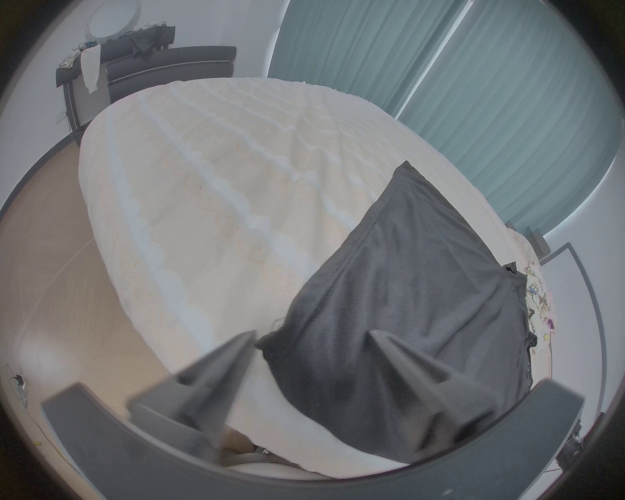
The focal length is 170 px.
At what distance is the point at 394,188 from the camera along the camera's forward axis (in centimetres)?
23.7

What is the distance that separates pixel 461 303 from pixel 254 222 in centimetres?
25.1

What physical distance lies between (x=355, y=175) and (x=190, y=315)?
9.25 inches

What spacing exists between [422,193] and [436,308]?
0.22 metres

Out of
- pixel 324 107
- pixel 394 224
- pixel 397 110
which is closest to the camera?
pixel 394 224

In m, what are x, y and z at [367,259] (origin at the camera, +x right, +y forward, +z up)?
(0.047, 0.141, -0.008)

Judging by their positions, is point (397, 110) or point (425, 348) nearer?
point (425, 348)

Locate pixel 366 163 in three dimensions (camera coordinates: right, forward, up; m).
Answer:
(0.091, 0.255, 0.145)

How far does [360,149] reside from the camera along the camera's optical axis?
0.28m

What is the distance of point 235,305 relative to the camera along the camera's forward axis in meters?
0.09

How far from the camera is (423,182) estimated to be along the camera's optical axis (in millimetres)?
291

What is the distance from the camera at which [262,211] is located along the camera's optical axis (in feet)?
0.44

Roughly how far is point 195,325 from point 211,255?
46 millimetres

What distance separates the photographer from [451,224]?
0.862 feet

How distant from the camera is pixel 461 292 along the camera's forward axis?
175 millimetres

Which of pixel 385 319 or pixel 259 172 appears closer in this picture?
pixel 385 319

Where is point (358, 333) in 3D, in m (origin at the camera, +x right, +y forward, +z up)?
(0.031, 0.103, -0.055)

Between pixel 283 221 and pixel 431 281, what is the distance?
0.17m

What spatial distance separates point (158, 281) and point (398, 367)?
14.2cm

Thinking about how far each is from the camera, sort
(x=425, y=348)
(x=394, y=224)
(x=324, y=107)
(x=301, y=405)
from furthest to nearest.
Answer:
(x=324, y=107) > (x=394, y=224) > (x=425, y=348) > (x=301, y=405)

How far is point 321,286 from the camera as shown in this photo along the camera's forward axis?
11.8 cm

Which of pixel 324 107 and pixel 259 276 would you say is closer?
pixel 259 276

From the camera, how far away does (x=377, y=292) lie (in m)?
0.12
